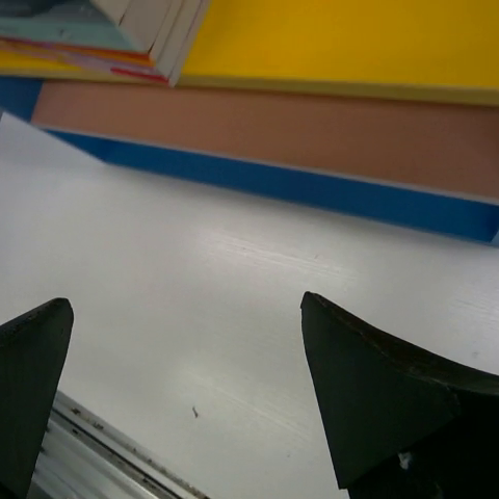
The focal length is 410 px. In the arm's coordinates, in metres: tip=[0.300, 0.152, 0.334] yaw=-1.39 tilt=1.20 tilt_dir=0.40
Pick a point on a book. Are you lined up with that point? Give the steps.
Book: at (117, 25)
Where the gripper would land if it went straight down: (349, 342)
Gap right in the image ≈ -0.022 m
Gap up in the image ≈ 0.122 m
Image right, in the arm's axes = (cos(yaw), sin(yaw)) = (cos(-1.39), sin(-1.39)) = (0.180, -0.984)
Image up, in the arm's axes = (-sin(yaw), cos(yaw)) = (0.984, 0.180)
Move = gap right × image right + gap up × image up = -0.022 × (0.180, -0.984) + 0.122 × (0.984, 0.180) = (0.116, 0.044) m
New position = tip + move = (0.300, 0.152) + (0.116, 0.044) = (0.416, 0.196) m
Length of the move = √(0.116² + 0.044²) = 0.124 m
Lined up (within 0.02 m)? 0.124 ≥ 0.02, so no
